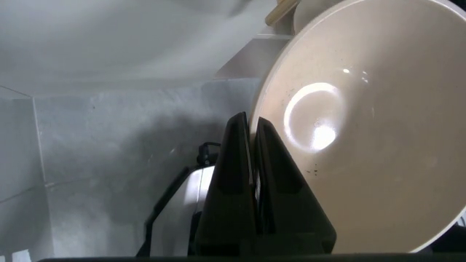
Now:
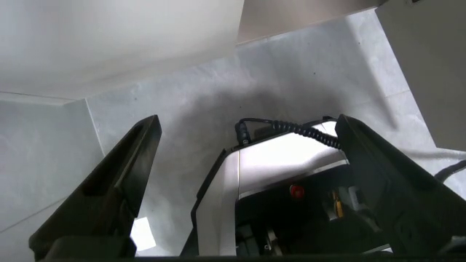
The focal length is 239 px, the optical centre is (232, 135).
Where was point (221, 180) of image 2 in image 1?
[183, 195]
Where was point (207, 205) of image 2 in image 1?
[164, 218]
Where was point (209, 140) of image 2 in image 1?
[162, 158]
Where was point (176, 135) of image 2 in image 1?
[130, 149]
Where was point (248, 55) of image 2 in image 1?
[209, 89]
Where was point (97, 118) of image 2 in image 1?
[43, 120]
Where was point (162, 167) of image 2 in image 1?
[108, 180]
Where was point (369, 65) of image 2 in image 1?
hidden
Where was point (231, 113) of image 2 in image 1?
[186, 137]
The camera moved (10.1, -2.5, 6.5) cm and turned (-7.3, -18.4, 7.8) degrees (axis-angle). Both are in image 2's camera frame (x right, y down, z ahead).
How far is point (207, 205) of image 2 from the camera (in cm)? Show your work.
In image 1: (164, 218)
Lens distortion: small
With the camera's turn undone = (164, 218) rotated by (7.3, 18.4, -7.8) degrees = (252, 186)
Disparity in x = 252 - 207 = 45 px
Pixels from centre = 252 - 232 = 20 px
Depth = (focal length * move right - pixels from centre * move ahead) / disparity = (239 * 10.1 - 20 * 6.5) / 45 = (2413.9 - 130) / 45 = 2283.9 / 45 = 50.8 cm
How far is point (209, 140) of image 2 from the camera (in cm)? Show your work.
In image 1: (162, 158)
Lens distortion: small
With the camera's turn undone = (162, 158) rotated by (7.3, 18.4, -7.8) degrees = (242, 131)
Disparity in x = 242 - 209 = 33 px
Pixels from centre = 242 - 232 = 10 px
Depth = (focal length * move right - pixels from centre * move ahead) / disparity = (239 * 10.1 - 10 * 6.5) / 33 = (2413.9 - 65) / 33 = 2348.9 / 33 = 71.2 cm
